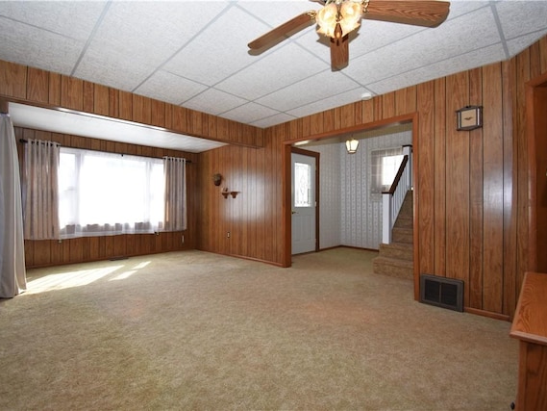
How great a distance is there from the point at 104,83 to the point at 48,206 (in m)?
2.87

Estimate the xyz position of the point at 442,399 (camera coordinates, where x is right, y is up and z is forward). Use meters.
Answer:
(0.94, -1.09, 1.56)

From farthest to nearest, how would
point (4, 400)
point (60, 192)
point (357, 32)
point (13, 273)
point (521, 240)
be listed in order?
point (60, 192)
point (13, 273)
point (521, 240)
point (357, 32)
point (4, 400)

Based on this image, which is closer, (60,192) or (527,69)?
(527,69)

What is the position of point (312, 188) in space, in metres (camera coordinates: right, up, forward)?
(0.90, 0.40, 6.33)

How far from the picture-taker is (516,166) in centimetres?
260

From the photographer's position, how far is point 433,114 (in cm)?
307

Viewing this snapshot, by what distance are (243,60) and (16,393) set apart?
2930 mm

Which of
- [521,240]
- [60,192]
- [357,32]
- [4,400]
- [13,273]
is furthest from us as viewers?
[60,192]

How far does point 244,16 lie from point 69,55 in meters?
1.70

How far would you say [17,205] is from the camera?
126 inches

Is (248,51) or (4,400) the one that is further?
(248,51)

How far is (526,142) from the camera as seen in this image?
2.49 metres

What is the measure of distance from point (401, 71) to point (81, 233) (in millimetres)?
5675

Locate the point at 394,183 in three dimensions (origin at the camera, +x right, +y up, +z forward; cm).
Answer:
(219, 40, 501)

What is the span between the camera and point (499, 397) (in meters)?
1.58

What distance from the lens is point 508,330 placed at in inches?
95.9

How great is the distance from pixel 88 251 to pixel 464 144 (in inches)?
243

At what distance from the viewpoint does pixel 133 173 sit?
560 cm

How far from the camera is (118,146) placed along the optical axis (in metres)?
5.46

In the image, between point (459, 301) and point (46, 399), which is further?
point (459, 301)

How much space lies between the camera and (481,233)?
110 inches

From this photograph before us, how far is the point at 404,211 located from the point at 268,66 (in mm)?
3986
